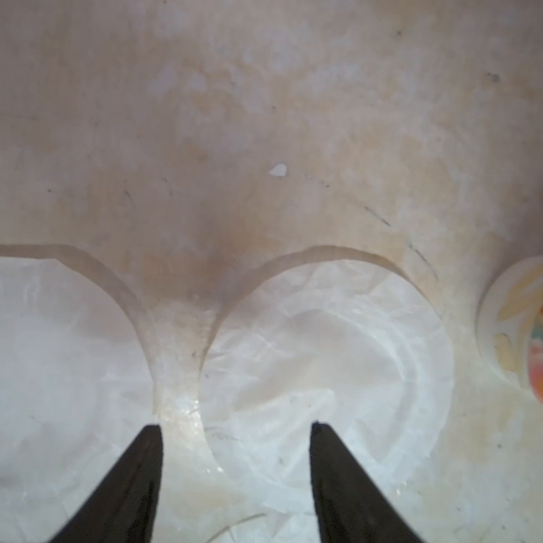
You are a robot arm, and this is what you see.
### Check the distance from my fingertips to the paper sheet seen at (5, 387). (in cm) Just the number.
10.6

